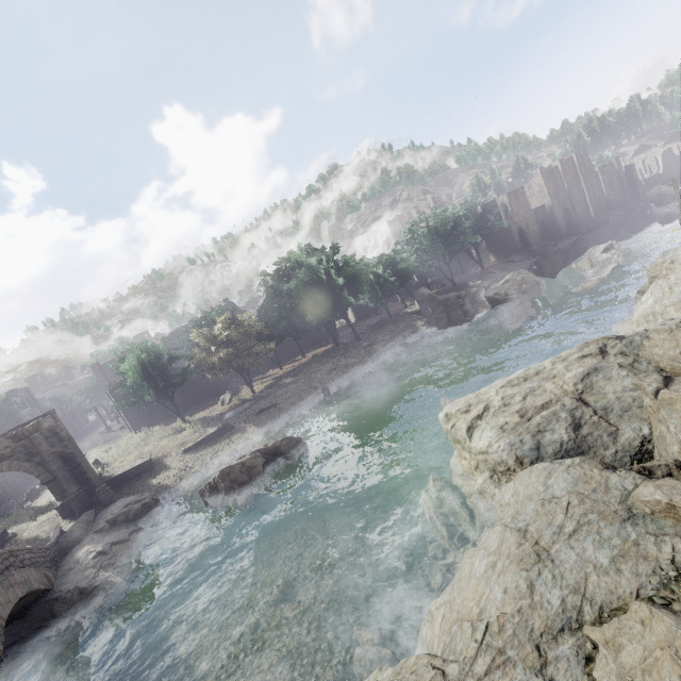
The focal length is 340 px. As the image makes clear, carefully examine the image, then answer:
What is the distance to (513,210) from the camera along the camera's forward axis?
56000mm

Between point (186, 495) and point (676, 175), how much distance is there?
4222 inches

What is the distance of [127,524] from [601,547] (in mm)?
21050

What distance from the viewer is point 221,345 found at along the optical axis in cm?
3075

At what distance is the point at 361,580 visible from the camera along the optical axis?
10.9 meters

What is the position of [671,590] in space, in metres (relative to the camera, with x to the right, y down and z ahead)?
(4.95, 3.73, 5.09)

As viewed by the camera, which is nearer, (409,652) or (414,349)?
(409,652)

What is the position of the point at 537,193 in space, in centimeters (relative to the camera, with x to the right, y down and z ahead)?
(3507, -2619, 6050)

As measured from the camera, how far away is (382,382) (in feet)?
90.6

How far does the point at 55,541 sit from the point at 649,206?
88838 mm

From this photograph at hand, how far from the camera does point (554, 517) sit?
689 cm

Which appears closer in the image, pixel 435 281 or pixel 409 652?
pixel 409 652

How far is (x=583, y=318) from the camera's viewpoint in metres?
24.7

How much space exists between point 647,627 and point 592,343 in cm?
852

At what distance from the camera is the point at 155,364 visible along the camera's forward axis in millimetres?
31516

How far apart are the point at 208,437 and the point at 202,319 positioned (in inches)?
621

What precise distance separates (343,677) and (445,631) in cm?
339

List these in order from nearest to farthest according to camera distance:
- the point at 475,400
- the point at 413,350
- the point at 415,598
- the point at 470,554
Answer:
the point at 470,554 < the point at 415,598 < the point at 475,400 < the point at 413,350

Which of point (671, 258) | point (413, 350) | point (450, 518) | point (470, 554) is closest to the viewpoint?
point (470, 554)

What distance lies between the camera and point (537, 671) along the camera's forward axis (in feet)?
16.1

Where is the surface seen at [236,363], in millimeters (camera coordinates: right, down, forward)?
(-9217, 2032, 30250)

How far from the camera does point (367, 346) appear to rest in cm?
3688

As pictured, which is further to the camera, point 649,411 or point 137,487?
point 137,487
